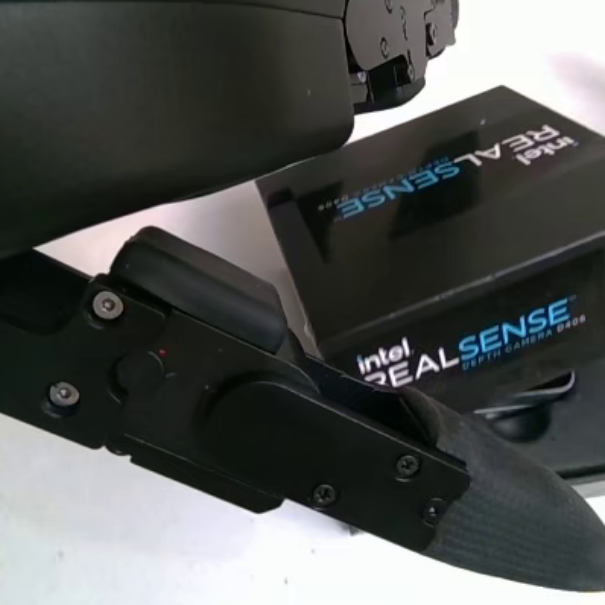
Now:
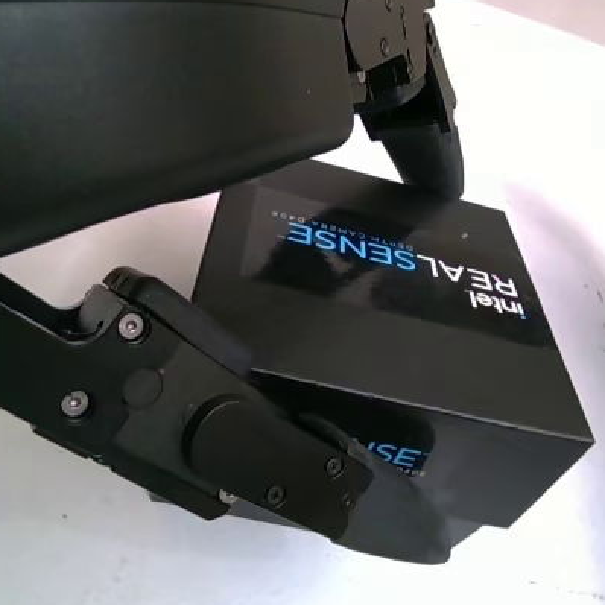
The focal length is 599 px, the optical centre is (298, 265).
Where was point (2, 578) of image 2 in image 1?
out of view
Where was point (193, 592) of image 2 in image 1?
out of view
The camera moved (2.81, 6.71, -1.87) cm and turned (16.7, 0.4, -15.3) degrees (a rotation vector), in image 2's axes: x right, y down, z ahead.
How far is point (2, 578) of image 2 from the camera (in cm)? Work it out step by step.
Same point in image 1: out of view, so can't triangulate
Estimated depth: about 14.8 cm
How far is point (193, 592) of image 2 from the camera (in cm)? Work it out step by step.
Same point in image 1: out of view, so can't triangulate
Estimated depth: about 15.8 cm
